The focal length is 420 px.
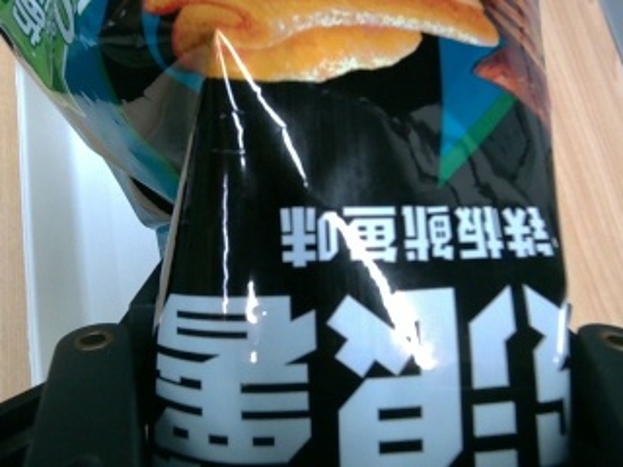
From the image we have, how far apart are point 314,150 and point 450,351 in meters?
0.035

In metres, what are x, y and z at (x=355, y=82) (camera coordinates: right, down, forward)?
(0.007, -0.023, 0.064)

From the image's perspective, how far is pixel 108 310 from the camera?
0.233m

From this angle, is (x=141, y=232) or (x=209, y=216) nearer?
(x=209, y=216)

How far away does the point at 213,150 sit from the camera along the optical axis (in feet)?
0.204

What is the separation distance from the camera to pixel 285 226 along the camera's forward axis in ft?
0.201

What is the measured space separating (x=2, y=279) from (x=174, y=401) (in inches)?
8.33

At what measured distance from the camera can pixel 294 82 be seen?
6.3 centimetres

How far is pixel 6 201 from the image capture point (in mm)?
228

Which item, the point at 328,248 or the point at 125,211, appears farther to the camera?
the point at 125,211

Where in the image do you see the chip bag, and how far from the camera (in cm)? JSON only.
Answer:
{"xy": [347, 234], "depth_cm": 6.2}

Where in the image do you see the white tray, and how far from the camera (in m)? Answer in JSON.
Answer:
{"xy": [74, 242], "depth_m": 0.234}

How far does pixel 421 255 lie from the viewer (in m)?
0.063

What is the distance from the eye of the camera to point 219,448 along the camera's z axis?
61mm

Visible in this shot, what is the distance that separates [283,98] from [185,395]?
47mm

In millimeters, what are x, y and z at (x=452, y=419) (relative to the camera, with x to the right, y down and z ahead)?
(20, 27, 62)

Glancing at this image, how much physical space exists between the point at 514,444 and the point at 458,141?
46 millimetres

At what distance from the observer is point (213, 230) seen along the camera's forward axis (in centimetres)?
6.2
